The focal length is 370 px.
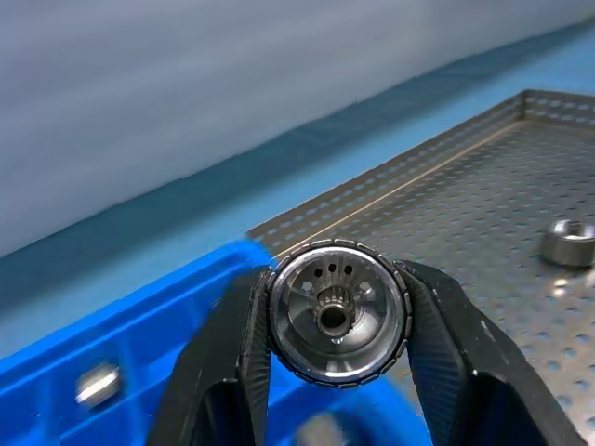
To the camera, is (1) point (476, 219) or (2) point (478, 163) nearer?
(1) point (476, 219)

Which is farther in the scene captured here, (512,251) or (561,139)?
(561,139)

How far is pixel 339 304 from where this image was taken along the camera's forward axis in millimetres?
85

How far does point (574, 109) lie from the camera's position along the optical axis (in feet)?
1.422

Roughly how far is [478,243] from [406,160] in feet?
0.519

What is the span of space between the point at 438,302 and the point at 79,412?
27.8 centimetres

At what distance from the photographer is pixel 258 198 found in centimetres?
48.9

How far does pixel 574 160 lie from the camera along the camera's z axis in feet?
1.289

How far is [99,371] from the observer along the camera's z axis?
26.7 cm

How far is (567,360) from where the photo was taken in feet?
0.739

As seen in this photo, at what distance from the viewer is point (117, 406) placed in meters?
0.230

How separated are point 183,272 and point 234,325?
0.225 meters

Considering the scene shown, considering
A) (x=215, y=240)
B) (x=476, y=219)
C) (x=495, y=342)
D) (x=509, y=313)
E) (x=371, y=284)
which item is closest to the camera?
(x=495, y=342)

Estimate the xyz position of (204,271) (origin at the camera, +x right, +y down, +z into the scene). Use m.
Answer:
(-0.073, 0.035, 0.283)

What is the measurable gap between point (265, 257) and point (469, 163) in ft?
0.977

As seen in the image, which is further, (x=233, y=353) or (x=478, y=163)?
(x=478, y=163)

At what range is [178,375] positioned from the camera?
6.2 cm

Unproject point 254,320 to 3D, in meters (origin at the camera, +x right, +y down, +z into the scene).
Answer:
(-0.009, 0.019, 0.073)

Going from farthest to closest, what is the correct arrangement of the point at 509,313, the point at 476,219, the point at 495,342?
1. the point at 476,219
2. the point at 509,313
3. the point at 495,342

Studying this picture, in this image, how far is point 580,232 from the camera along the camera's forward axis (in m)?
0.287

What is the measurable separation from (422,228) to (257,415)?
1.072 feet

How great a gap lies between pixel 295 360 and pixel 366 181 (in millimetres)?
364

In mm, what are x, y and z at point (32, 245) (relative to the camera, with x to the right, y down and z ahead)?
(-401, 28, 543)
